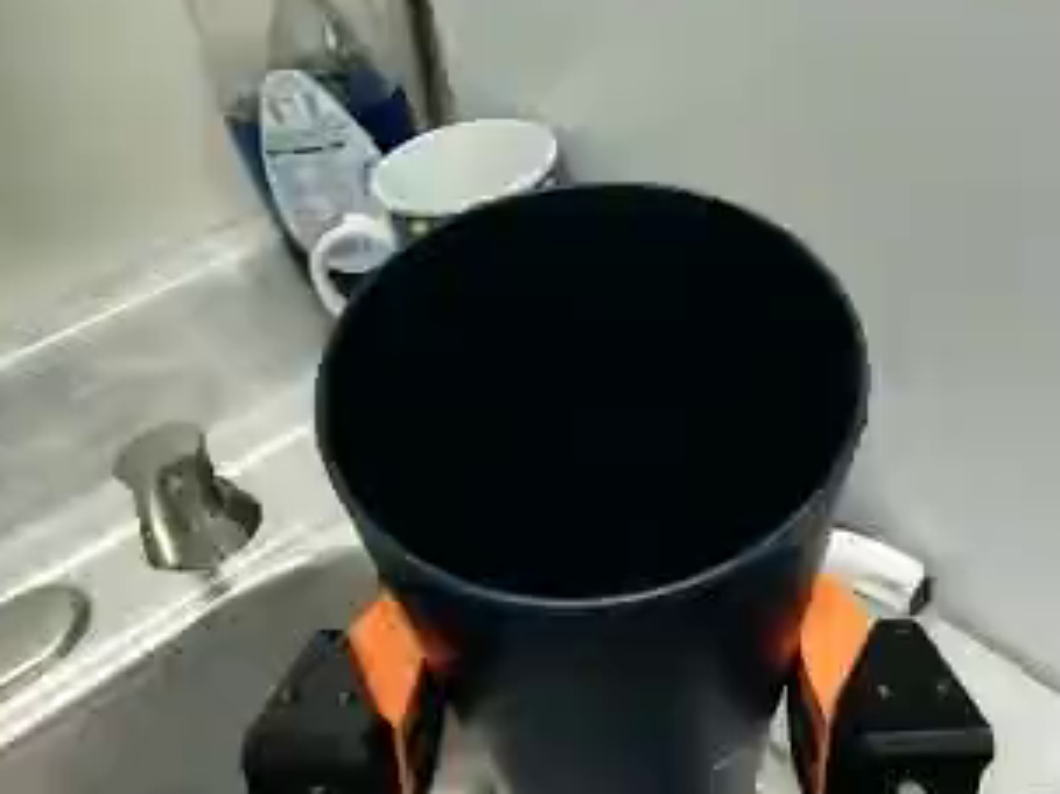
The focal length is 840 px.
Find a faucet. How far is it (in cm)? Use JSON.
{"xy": [197, 519], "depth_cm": 41.9}
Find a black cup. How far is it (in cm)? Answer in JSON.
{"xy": [592, 403], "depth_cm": 18.0}
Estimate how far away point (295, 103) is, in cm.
39.2
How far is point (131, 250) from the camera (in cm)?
45.3
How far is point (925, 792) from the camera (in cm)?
12.8
